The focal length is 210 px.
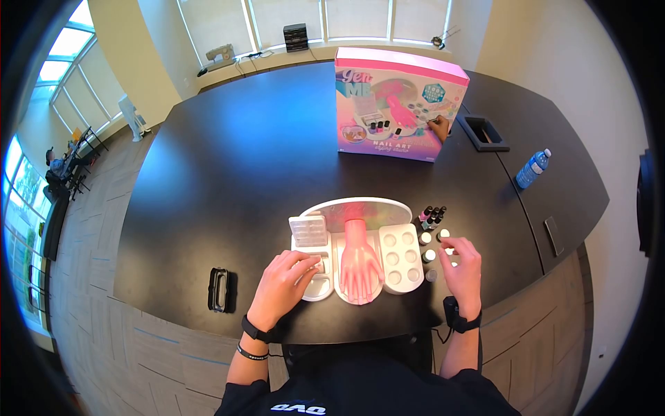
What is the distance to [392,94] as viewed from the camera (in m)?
0.43

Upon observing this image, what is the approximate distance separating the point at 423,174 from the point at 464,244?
1.073ft

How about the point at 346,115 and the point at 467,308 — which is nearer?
the point at 467,308

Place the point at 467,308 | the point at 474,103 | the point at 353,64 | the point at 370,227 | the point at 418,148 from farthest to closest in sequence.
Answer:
the point at 474,103 → the point at 418,148 → the point at 370,227 → the point at 353,64 → the point at 467,308

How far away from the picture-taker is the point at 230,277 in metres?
0.48

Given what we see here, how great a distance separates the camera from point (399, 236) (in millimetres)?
461

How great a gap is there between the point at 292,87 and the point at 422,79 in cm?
153.1

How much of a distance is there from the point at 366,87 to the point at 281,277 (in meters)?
0.43

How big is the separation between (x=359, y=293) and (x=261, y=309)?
189mm

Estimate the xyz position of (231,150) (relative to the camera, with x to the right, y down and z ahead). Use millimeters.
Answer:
(-976, -529, 1935)

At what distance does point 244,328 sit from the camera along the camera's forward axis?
1.036 feet

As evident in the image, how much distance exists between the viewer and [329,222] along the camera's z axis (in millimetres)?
492

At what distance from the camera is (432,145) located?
21.76 inches

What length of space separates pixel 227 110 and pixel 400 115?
1781 mm

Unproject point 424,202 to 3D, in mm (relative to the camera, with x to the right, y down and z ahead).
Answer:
(276, -2, 574)

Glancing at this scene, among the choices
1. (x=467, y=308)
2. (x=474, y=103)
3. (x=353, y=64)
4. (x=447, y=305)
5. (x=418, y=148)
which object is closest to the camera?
(x=467, y=308)

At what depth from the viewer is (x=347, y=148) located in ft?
2.03

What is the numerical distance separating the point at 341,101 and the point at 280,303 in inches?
17.94

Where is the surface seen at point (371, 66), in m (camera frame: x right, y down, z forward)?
(0.091, -0.293, 0.384)

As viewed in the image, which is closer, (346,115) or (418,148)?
(346,115)

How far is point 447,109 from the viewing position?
43.4cm

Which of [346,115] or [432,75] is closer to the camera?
[432,75]

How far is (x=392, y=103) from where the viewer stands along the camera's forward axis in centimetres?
45.5
